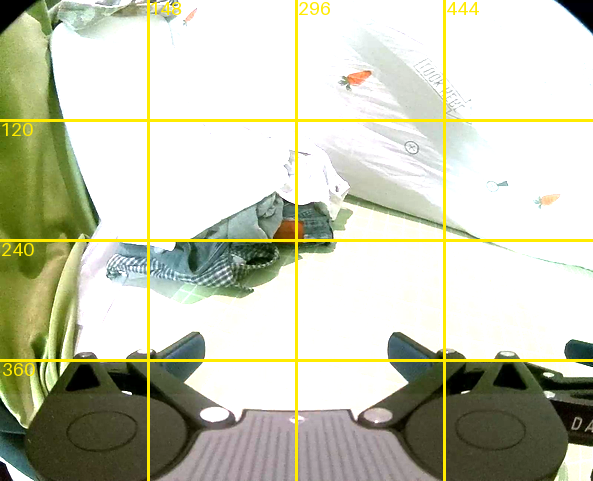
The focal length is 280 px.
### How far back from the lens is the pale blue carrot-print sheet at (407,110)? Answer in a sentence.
From the lens, the pale blue carrot-print sheet at (407,110) is about 20.8 inches away.

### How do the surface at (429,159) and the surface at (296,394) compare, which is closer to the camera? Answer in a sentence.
In the comparison between the surface at (429,159) and the surface at (296,394), the closer to the camera is the surface at (296,394).

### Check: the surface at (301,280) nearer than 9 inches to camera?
No.

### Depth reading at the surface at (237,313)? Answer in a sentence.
Seen from the camera, the surface at (237,313) lies at a depth of 18.2 inches.

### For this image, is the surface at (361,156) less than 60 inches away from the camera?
Yes.

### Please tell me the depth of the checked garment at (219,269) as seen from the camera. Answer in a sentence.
From where the picture was taken, the checked garment at (219,269) is about 18.9 inches away.

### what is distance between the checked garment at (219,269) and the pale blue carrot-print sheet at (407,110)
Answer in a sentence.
Measured point to point, the checked garment at (219,269) and the pale blue carrot-print sheet at (407,110) are 20.9 inches apart.

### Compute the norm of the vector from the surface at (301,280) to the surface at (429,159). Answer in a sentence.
The direct distance between the surface at (301,280) and the surface at (429,159) works out to 16.3 inches.

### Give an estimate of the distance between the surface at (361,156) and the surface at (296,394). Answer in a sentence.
The vector from the surface at (361,156) to the surface at (296,394) has a length of 22.0 inches.

